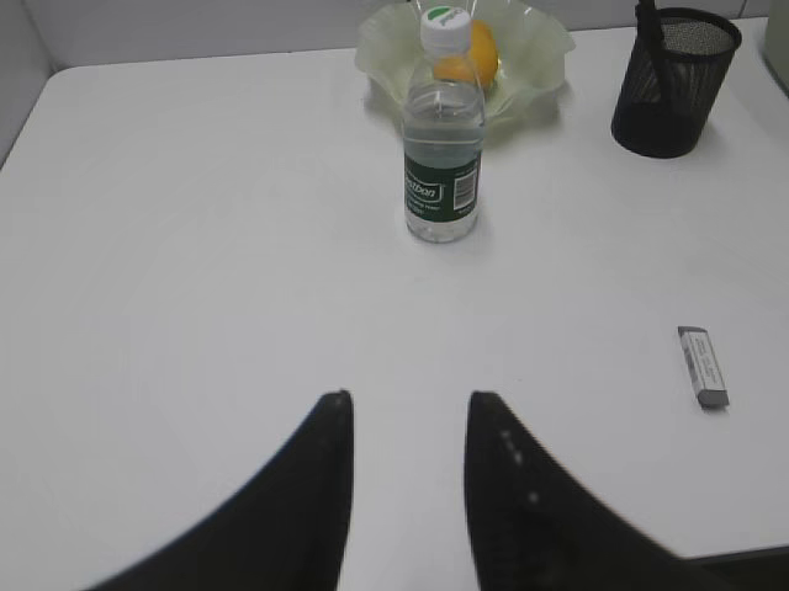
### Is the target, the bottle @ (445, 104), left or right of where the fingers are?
right

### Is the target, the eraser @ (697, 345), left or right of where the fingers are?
right

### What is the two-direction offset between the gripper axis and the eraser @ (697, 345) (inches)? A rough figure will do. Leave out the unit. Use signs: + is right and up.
[8, -4]

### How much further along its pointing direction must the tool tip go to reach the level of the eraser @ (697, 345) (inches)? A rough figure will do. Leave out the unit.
10

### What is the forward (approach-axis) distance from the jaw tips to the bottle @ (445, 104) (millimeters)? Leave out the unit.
317

